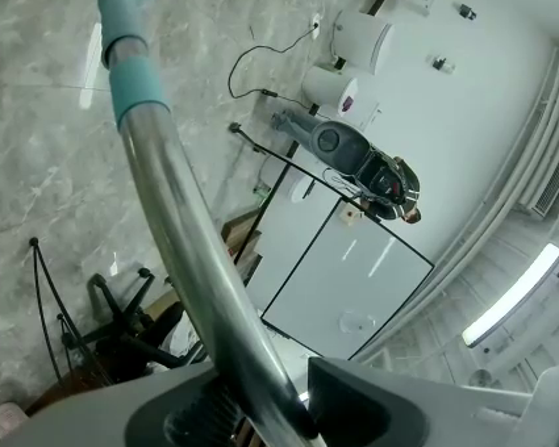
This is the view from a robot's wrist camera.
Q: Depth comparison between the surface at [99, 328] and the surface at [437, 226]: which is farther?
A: The surface at [437, 226].
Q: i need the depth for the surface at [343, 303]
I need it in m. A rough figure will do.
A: About 1.5 metres.
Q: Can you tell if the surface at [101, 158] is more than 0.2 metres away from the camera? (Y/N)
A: Y.
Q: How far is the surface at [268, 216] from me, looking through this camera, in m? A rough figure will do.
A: About 2.9 metres.
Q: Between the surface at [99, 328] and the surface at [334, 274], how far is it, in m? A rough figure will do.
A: About 1.7 metres.
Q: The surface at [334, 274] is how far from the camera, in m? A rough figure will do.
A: About 1.5 metres.
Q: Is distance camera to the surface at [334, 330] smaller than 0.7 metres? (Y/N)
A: N.
